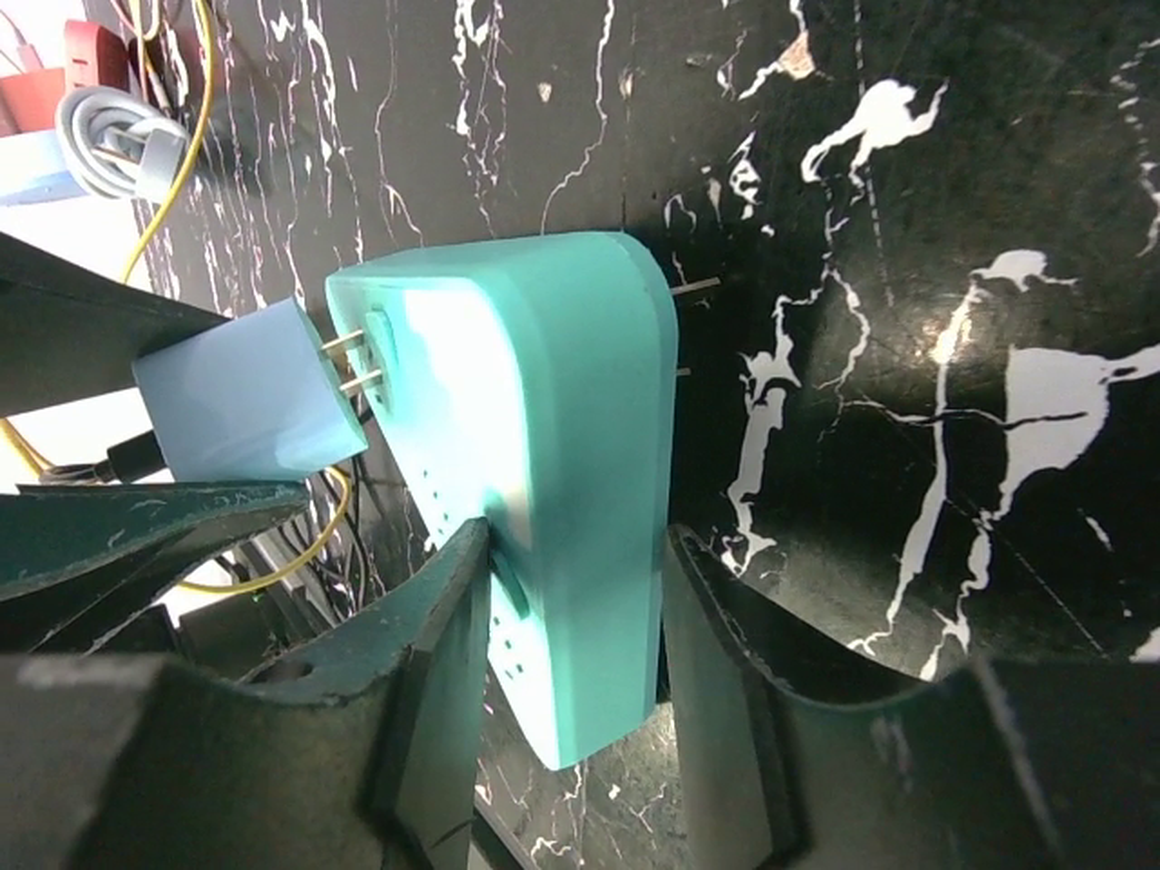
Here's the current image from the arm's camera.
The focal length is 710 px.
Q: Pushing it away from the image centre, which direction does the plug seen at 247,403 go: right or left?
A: left
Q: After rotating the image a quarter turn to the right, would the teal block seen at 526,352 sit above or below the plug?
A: below
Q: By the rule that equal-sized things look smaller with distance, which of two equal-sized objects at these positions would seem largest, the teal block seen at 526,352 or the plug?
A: the teal block
